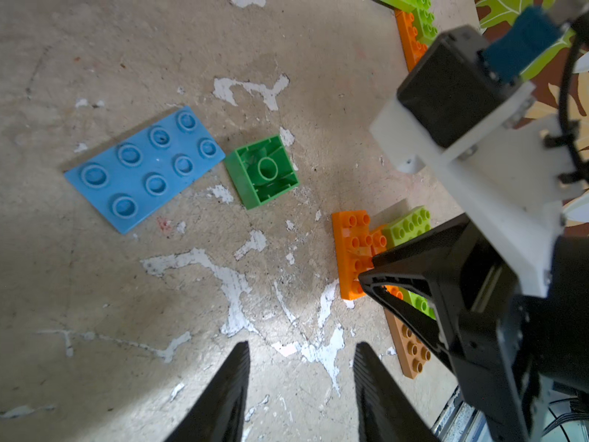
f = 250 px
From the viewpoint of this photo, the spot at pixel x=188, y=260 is 14cm away.
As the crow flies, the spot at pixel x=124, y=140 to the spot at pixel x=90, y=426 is 12cm.
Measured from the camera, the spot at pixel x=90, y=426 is 11cm away.
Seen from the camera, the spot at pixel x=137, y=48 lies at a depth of 13cm.
